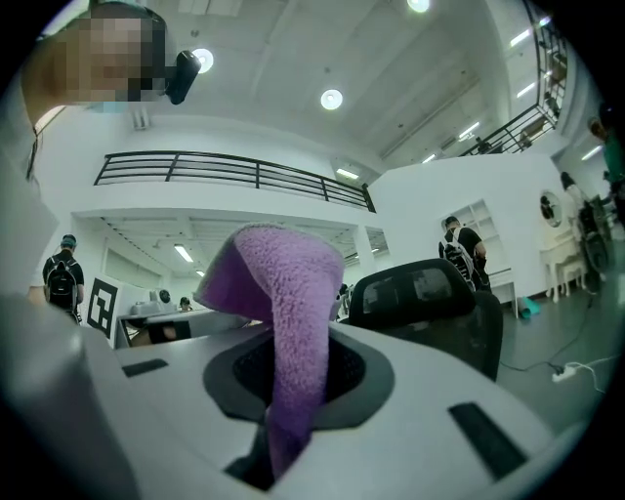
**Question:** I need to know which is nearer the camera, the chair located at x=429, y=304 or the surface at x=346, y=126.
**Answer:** the chair located at x=429, y=304

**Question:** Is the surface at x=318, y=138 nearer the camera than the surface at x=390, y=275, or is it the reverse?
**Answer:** the surface at x=390, y=275

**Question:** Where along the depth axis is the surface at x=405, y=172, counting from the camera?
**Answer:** ~2.54 m

